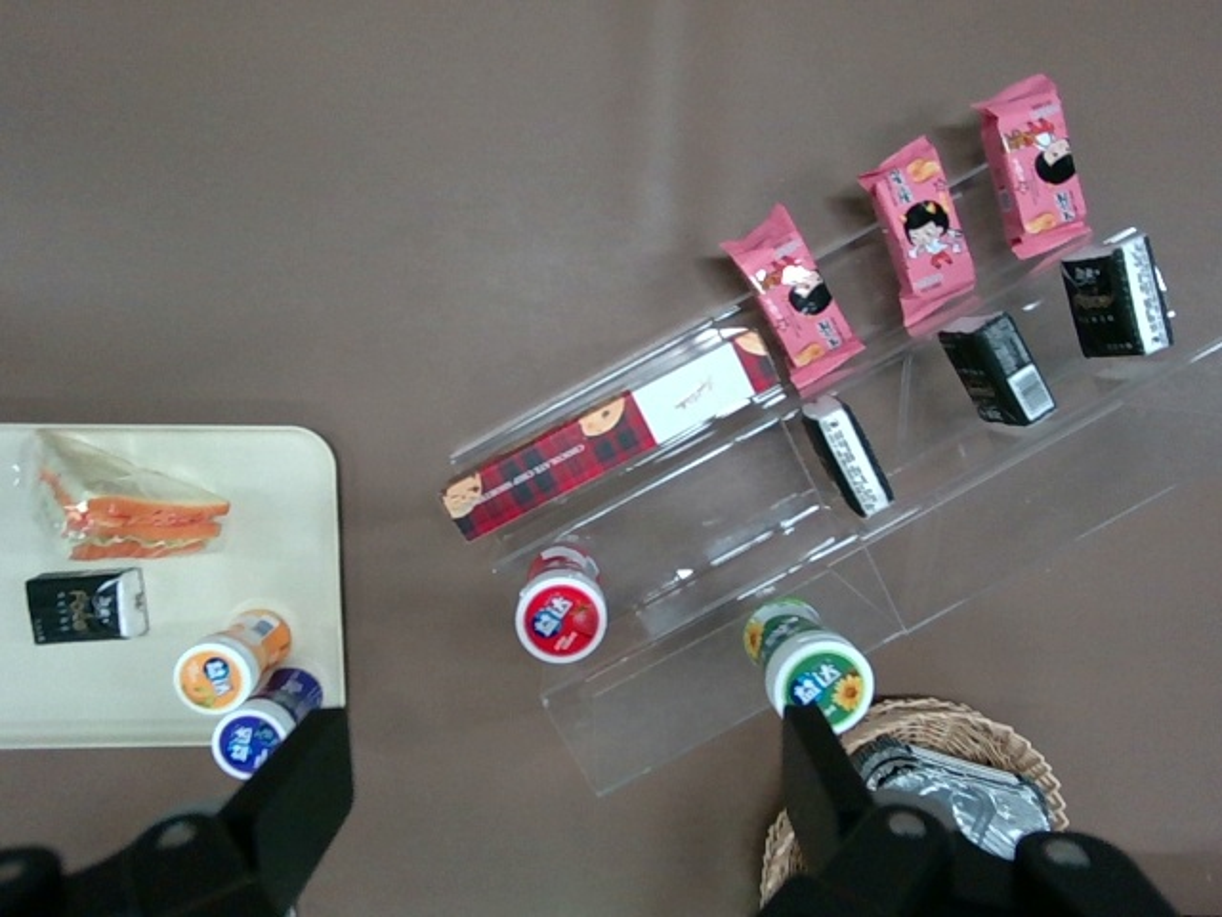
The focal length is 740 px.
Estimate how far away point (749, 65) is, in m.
0.57
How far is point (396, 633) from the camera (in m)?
0.61
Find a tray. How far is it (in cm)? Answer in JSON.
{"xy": [73, 696], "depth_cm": 60.4}
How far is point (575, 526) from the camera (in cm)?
60.7
